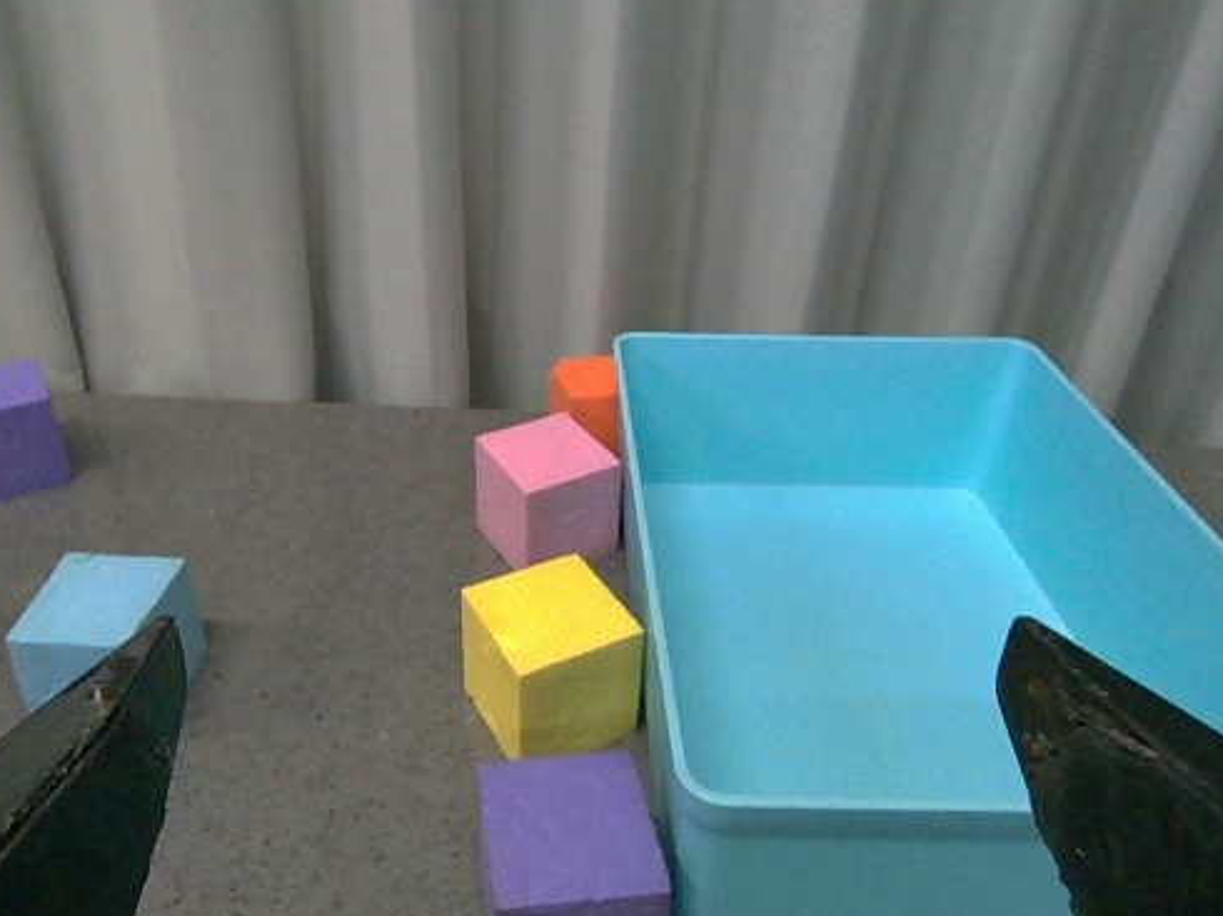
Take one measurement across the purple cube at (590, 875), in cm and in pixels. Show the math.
Real size ≈ 5.9 cm
Opposite edges: (484, 888), (665, 867)
Apparent size = √((665 - 484)² + (888 - 867)²) = 182 px
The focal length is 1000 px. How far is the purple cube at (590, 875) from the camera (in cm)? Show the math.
Depth = focal length × real size / apparent size = 1000 × 5.9 / 182 = 32.4 cm
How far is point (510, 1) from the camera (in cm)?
62.5
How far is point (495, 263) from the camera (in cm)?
71.1
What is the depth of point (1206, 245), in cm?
65.7
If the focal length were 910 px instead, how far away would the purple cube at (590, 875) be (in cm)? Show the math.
Depth = focal length × real size / apparent size = 910 × 5.9 / 182 = 29.5 cm
